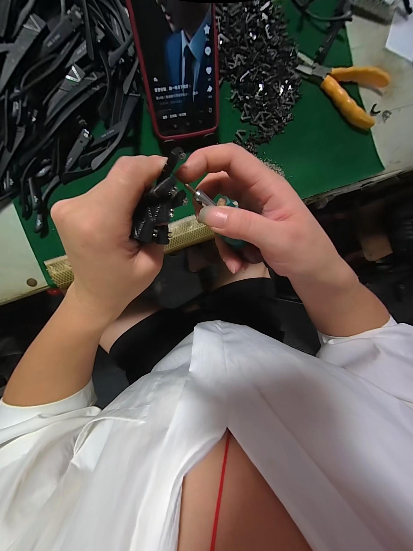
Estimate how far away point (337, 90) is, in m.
0.271
